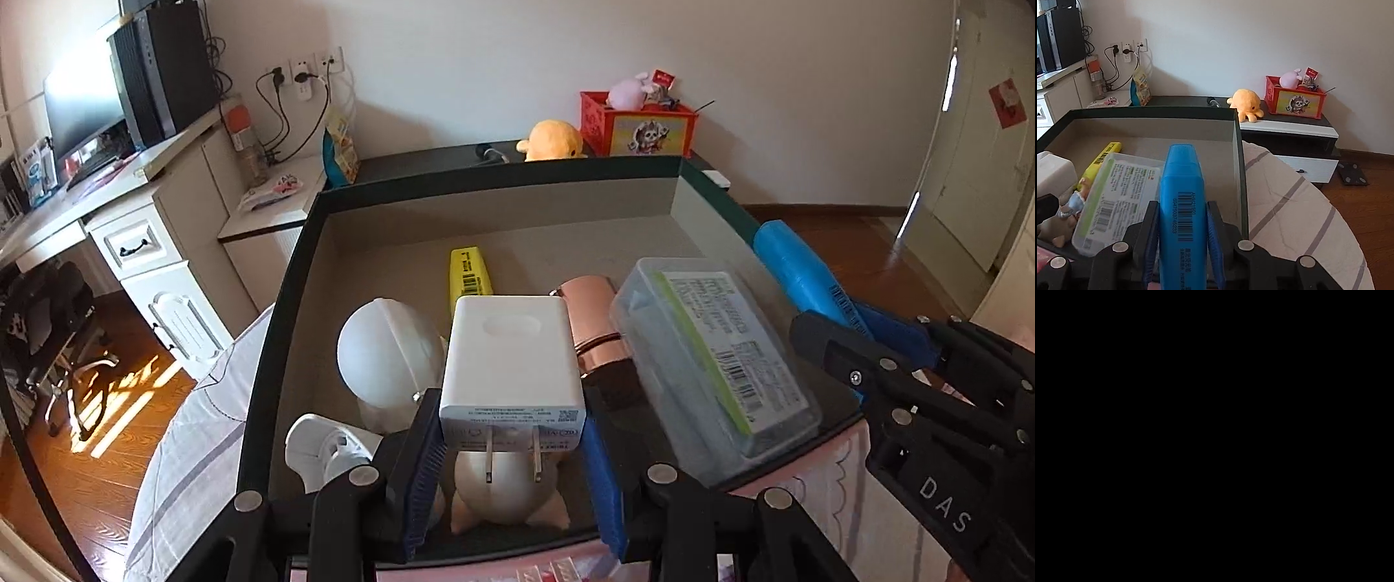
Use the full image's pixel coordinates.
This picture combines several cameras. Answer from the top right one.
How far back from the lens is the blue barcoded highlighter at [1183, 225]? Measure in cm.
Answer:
9.5 cm
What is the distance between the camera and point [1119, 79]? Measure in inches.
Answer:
48.2 in
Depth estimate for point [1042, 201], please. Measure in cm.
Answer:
10.9 cm
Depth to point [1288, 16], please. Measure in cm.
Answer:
100.7 cm
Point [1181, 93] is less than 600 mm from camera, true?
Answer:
nope
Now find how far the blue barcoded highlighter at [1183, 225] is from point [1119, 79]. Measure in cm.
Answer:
137.1 cm
